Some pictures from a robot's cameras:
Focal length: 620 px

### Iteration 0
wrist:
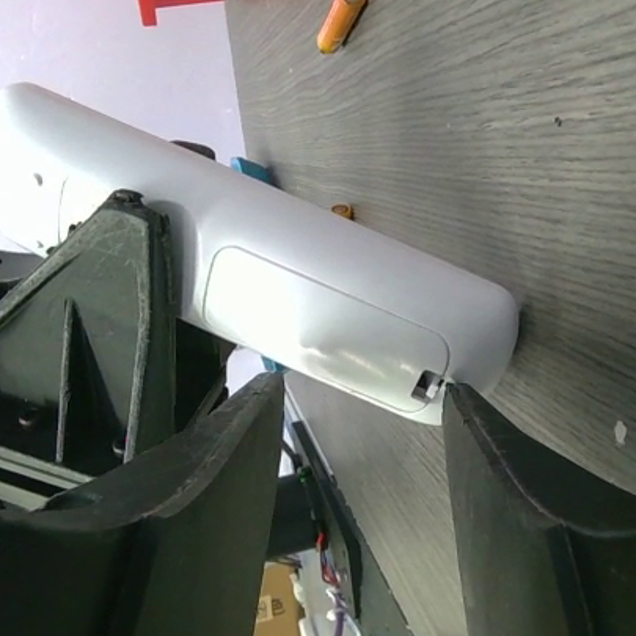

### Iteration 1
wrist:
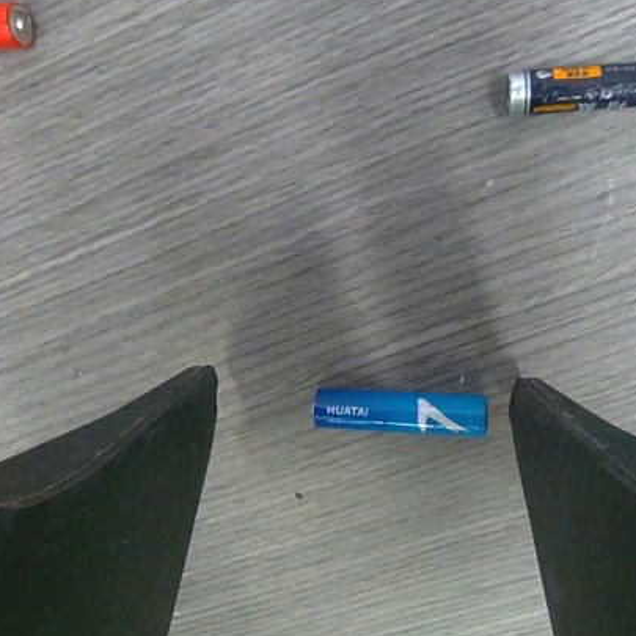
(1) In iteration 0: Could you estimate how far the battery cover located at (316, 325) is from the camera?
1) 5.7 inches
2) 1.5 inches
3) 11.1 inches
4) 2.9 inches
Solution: 1)
